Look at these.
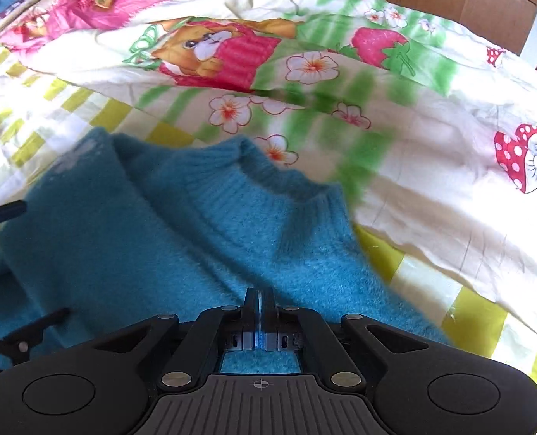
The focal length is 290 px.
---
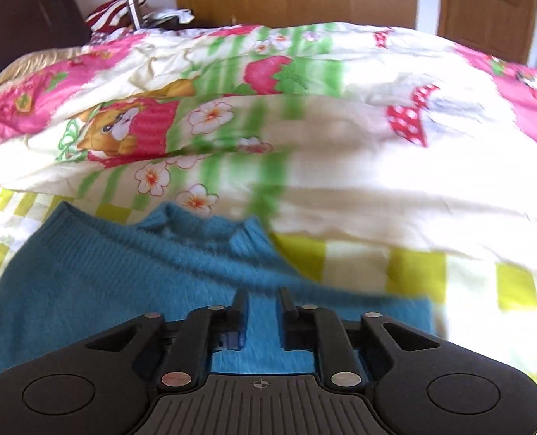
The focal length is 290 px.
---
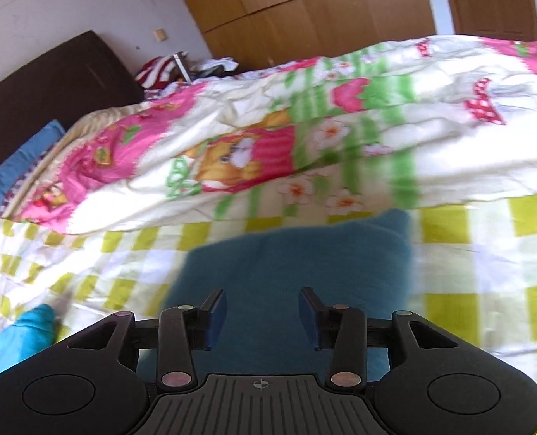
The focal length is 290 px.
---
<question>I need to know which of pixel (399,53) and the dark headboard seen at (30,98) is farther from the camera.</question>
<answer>dark headboard seen at (30,98)</answer>
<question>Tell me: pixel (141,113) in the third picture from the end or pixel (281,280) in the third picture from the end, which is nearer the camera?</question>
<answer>pixel (281,280) in the third picture from the end</answer>
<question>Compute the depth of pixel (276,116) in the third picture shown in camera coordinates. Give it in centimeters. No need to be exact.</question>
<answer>57</answer>
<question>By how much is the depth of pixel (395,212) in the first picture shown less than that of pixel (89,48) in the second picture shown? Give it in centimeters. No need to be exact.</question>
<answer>62</answer>
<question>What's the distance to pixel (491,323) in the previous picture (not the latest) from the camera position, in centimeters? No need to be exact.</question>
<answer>17</answer>
